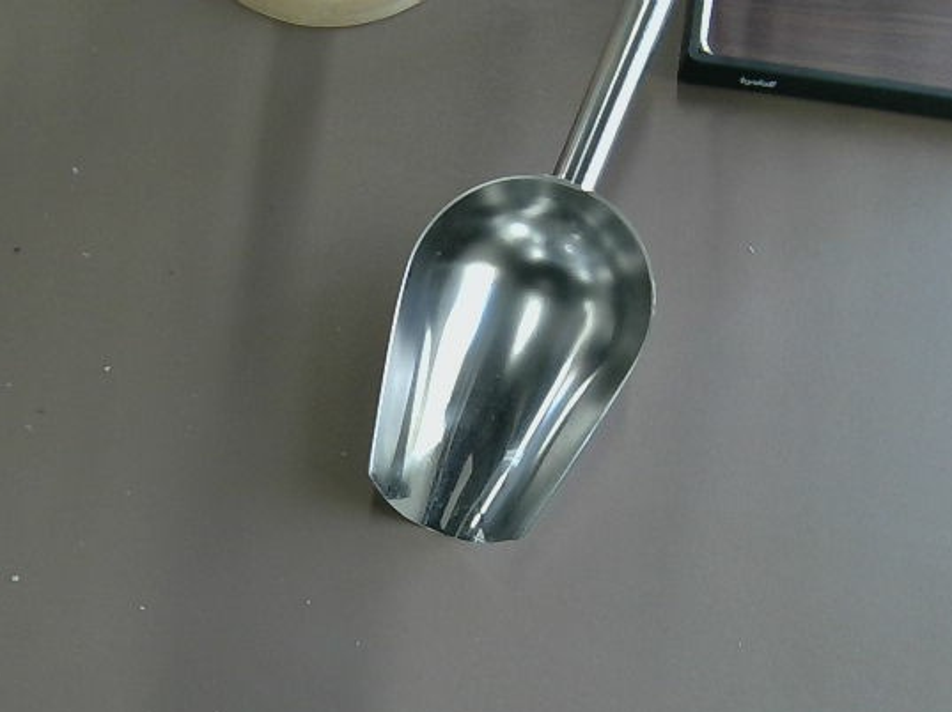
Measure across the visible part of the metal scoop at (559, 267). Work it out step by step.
Physical size ≈ 9.1 cm
Endpoints: (424, 234), (653, 291)
Size in pixels = √((653 - 424)² + (291 - 234)²) = 236 px
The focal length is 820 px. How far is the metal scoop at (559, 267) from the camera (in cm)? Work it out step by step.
Distance = focal length × physical size / size in pixels = 820 × 9.1 / 236 = 31.6 cm
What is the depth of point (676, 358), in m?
0.356
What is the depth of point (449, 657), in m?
0.341
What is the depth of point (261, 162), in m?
0.367
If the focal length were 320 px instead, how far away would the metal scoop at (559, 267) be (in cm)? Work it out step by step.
Distance = focal length × physical size / size in pixels = 320 × 9.1 / 236 = 12.3 cm
